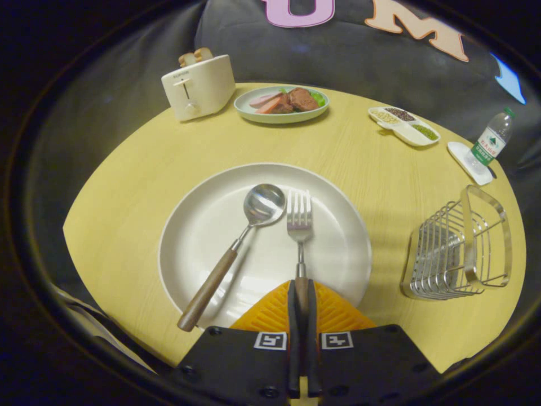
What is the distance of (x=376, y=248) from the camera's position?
0.575 ft

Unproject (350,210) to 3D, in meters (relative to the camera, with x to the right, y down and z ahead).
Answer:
(0.081, 0.008, 0.176)

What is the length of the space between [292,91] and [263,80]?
15.03 inches

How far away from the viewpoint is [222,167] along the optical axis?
0.914ft

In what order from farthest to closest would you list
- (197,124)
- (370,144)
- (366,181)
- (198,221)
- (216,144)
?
(197,124) → (216,144) → (370,144) → (366,181) → (198,221)

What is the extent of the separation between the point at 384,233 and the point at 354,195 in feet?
0.229

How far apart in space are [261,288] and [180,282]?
0.293ft

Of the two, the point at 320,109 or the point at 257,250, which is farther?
the point at 320,109

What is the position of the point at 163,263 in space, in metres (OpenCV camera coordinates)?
(-0.118, 0.070, 0.164)

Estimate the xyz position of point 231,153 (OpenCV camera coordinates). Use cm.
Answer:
(-6.8, -9.4, 29.6)

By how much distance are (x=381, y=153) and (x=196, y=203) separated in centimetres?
30.1

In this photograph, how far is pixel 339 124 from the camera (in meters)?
0.329

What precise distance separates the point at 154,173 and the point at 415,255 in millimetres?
421

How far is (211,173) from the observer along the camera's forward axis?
27.3 centimetres

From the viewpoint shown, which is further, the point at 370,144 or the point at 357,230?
the point at 370,144

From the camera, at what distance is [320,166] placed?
0.847 feet

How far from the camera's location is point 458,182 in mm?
209

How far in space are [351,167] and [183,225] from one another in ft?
0.807

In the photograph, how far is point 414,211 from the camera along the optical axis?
0.194 m

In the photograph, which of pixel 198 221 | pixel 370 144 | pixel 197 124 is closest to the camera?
pixel 198 221

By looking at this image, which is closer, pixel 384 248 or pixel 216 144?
pixel 384 248

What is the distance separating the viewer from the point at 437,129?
32.3cm

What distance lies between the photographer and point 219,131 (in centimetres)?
34.7
